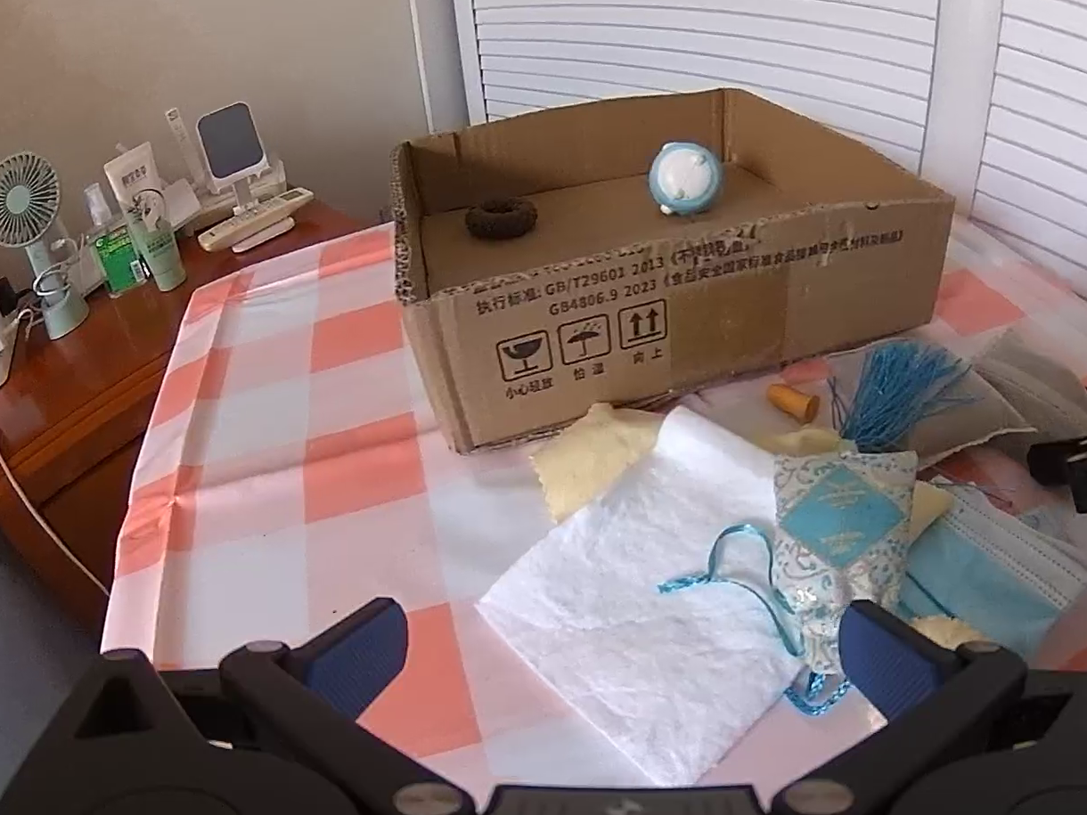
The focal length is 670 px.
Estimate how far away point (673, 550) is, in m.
0.228
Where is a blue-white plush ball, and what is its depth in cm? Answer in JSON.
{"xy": [687, 177], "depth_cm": 37.6}
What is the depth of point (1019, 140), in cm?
40.2
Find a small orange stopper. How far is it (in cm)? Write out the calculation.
Location: (794, 403)
Edges: (765, 393), (818, 413)
Apparent size = sqrt((818 - 765)^2 + (413 - 393)^2) = 57 px
Actual size: about 2.5 cm
Distance from the camera = focal length * actual size / apparent size = 670 * 2.5 / 57 = 29.4 cm
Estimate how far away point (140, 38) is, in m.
0.563
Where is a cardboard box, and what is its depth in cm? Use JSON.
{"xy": [703, 331], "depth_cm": 27.5}
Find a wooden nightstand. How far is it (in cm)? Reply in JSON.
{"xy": [88, 385], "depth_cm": 44.9}
